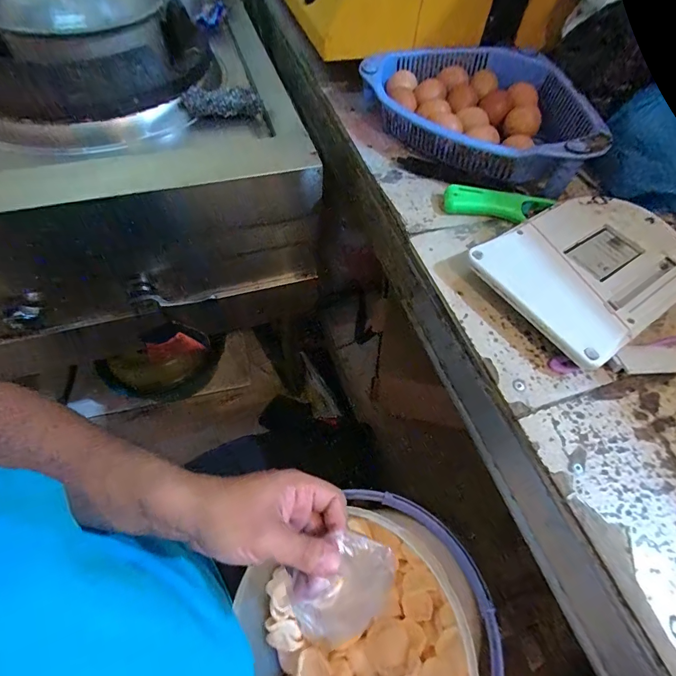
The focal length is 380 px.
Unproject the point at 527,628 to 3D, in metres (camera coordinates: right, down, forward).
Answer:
(0.277, 0.426, 0.556)

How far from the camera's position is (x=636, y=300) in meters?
0.343

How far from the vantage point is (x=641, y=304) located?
34.1 cm

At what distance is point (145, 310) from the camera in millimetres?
605

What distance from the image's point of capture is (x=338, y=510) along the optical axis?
303 millimetres

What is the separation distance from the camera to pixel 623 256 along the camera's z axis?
370 millimetres

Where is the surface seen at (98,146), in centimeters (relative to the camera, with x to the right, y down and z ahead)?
(-33.4, -26.6, 52.8)

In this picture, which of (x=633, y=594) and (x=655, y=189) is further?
(x=655, y=189)

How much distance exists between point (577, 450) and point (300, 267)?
489 mm

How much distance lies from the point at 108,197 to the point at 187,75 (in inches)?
12.12

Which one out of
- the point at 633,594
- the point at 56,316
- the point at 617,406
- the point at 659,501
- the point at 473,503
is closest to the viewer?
the point at 633,594

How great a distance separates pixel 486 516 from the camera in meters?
0.648

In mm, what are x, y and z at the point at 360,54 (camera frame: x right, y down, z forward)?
(29, -376, 502)

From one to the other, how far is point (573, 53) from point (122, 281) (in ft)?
2.212

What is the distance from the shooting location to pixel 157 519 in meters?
0.284

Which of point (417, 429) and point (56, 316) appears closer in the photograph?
point (56, 316)

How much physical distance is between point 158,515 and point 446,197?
417 millimetres

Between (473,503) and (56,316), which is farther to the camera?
(473,503)

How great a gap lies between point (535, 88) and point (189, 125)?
0.497 m

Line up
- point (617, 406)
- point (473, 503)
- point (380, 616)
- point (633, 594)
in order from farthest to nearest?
point (473, 503), point (380, 616), point (617, 406), point (633, 594)

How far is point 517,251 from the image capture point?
0.364 m

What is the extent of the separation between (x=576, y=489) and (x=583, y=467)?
0.062ft

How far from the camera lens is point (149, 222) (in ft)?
1.575
